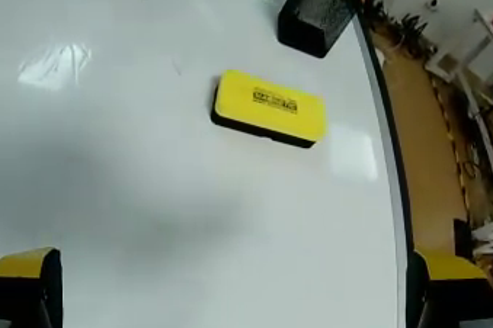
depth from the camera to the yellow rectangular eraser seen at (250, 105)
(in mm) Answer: Relative to the camera, the yellow rectangular eraser seen at (250, 105) sits at a depth of 281 millimeters.
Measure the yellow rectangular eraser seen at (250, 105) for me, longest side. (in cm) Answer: The true length of the yellow rectangular eraser seen at (250, 105), not its pixel size, is 11.2 centimeters.
